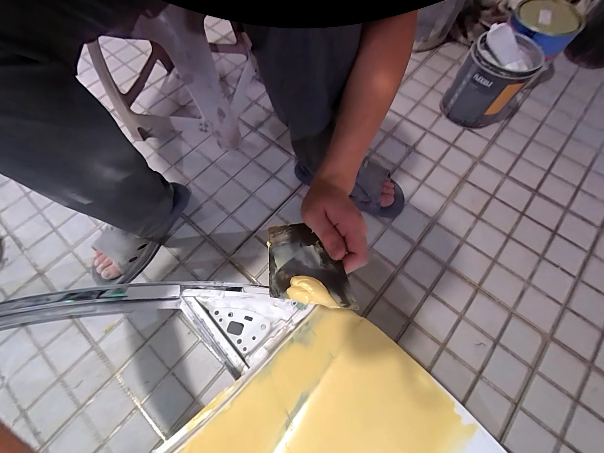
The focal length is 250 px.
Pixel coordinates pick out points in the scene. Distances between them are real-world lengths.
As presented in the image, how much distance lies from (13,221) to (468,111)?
47.92 inches

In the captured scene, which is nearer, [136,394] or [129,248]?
[136,394]

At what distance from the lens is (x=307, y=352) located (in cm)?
36.6

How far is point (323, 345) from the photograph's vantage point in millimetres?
364

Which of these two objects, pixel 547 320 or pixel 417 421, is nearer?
pixel 417 421

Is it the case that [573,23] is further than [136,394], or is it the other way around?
[573,23]

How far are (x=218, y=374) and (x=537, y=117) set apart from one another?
1.077 metres

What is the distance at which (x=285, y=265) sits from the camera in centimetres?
26.3

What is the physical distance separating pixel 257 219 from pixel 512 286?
58.5cm

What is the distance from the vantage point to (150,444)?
45.9 centimetres

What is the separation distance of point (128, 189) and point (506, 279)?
2.482 feet

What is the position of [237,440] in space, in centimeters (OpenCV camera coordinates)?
(-8.1, 27.2, 32.2)

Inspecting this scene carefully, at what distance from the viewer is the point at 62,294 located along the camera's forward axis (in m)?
0.496

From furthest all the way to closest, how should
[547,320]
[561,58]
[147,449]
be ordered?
1. [561,58]
2. [547,320]
3. [147,449]

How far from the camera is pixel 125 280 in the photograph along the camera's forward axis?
55.9 centimetres

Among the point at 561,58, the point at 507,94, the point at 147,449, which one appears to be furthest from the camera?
the point at 561,58

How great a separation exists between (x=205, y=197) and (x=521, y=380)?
0.780 meters

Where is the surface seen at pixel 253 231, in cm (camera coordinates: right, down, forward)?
(-11.7, 1.1, 61.0)

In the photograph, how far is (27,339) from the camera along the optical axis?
1.735ft

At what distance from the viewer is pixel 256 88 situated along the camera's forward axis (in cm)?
86.9

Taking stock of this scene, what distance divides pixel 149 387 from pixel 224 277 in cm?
24.1

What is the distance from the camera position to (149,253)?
1.901ft

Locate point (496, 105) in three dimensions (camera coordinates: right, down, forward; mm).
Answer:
(481, -299, 629)
